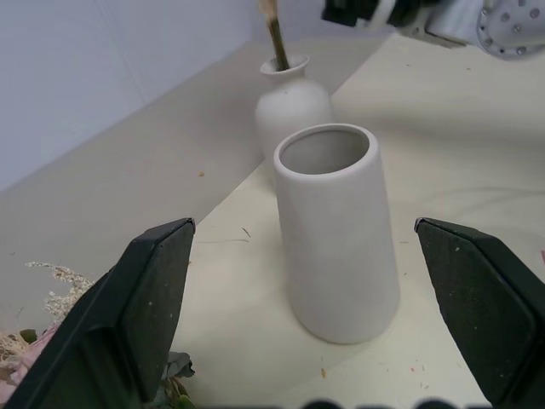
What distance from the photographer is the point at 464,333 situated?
0.262 ft

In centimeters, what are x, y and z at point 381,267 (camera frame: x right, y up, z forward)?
(7.0, -4.0, 21.6)

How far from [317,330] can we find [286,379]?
1.56 inches

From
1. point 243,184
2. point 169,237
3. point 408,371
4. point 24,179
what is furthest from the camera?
point 24,179

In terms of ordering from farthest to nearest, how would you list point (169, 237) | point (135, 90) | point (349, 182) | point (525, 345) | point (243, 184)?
point (135, 90) > point (243, 184) > point (349, 182) > point (169, 237) > point (525, 345)

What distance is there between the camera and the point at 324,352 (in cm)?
24.0

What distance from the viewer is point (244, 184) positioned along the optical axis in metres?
0.42

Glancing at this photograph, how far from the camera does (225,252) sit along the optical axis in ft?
1.11

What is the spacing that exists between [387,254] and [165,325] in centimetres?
16.9

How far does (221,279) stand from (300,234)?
144 millimetres

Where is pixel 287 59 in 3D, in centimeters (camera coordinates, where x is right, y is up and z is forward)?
(1.4, 13.4, 30.6)

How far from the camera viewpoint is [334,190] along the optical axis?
0.557 ft

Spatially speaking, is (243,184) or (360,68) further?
(360,68)

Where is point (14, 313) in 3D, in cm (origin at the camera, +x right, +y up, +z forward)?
(-25.9, -10.8, 33.3)

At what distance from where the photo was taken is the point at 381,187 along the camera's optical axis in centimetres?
19.0

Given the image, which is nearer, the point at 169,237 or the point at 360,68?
the point at 169,237

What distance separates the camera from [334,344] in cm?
24.4

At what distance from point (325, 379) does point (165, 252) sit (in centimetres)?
19.2

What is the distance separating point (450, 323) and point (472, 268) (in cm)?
1.9

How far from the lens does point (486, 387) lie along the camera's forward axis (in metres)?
0.07

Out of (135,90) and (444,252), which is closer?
(444,252)

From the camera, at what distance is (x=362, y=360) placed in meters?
0.23

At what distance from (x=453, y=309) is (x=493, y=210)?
0.875 ft
